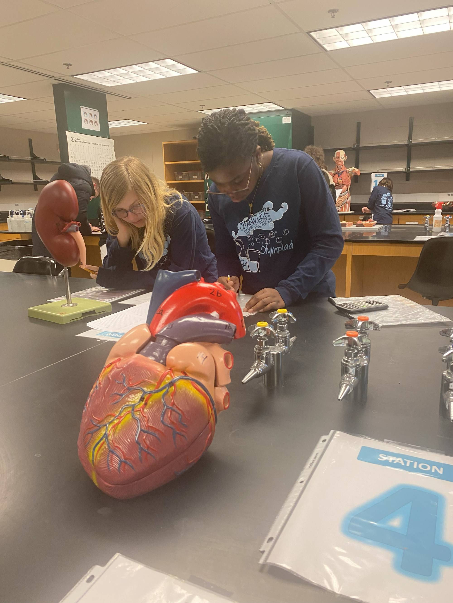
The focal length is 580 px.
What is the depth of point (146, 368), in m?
0.733
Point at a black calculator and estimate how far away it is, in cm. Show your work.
Position in the image: (360, 305)
Opposite edges: (328, 300), (388, 306)
Size in pixels = √((388 − 328)² + (306 − 300)²) = 60 px
True size ≈ 13.1 cm
Depth = focal length × true size / size in pixels = 580 × 13.1 / 60 = 126.6 cm
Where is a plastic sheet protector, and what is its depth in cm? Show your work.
Position in the image: (101, 294)
Opposite edges: (47, 300), (142, 289)
Size in pixels = √((142 − 47)² + (300 − 289)²) = 96 px
True size ≈ 25.7 cm
Depth = focal length × true size / size in pixels = 580 × 25.7 / 96 = 155.3 cm
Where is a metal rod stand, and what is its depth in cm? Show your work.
Position in the image: (68, 290)
Opposite edges: (65, 266), (69, 307)
Size in pixels = √((69 − 65)² + (307 − 266)²) = 41 px
True size ≈ 9.7 cm
Depth = focal length × true size / size in pixels = 580 × 9.7 / 41 = 137.2 cm
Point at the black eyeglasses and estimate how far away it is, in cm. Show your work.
Position in the image: (240, 189)
Opposite edges: (209, 194), (254, 154)
Size in pixels = √((254 − 209)² + (194 − 154)²) = 60 px
True size ≈ 13.5 cm
Depth = focal length × true size / size in pixels = 580 × 13.5 / 60 = 130.5 cm
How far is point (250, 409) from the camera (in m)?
0.875
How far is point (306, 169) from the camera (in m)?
1.391
